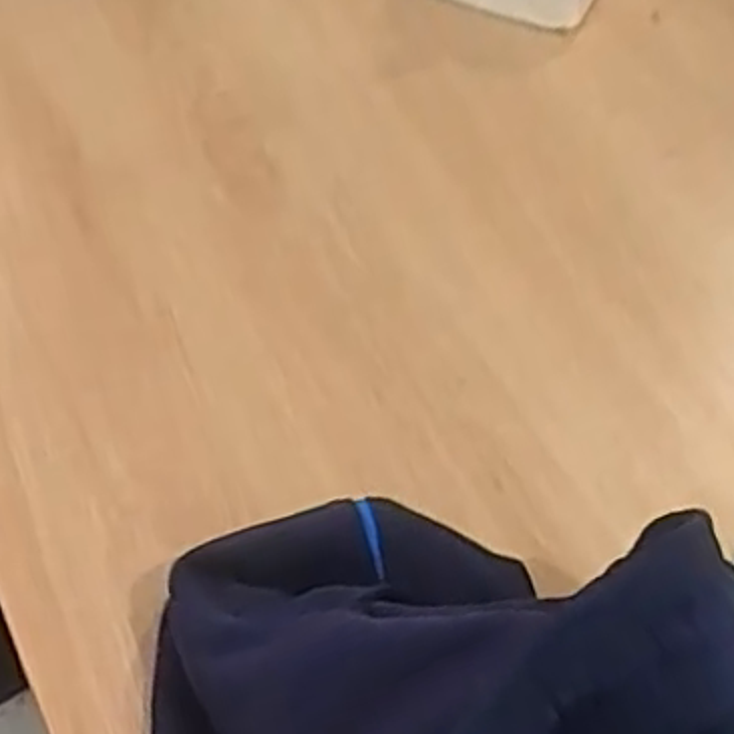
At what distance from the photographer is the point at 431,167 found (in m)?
0.53

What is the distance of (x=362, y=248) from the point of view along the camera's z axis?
0.50 m

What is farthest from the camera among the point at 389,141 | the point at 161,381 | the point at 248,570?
the point at 389,141

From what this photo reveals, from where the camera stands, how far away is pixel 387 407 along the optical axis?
457 mm

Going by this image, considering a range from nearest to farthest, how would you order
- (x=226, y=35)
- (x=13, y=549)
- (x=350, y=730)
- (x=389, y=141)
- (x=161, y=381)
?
1. (x=350, y=730)
2. (x=13, y=549)
3. (x=161, y=381)
4. (x=389, y=141)
5. (x=226, y=35)

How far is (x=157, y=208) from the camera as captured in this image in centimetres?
53.2

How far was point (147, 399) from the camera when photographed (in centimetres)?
47.0

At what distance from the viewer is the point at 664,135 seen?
0.54 metres

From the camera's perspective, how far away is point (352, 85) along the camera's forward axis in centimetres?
57.4

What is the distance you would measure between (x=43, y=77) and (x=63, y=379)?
0.19 meters

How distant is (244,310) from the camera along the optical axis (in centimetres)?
49.0

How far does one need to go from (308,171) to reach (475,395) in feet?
0.49

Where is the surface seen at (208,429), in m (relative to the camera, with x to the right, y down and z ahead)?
(-0.063, 0.025, 0.459)

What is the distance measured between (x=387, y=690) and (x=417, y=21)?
1.310 ft

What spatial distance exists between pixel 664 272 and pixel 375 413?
142mm

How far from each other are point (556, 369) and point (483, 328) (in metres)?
0.04

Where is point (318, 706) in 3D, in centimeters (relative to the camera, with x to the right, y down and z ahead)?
(-1.4, 9.6, 32.1)

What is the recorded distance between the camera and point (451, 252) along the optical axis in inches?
19.51

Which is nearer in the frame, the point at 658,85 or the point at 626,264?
the point at 626,264

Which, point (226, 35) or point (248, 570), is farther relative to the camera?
point (226, 35)

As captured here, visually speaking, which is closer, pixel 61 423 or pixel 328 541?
pixel 328 541

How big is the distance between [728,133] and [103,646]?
359 mm

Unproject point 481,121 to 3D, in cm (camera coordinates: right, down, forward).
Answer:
(5.4, -11.5, 55.1)
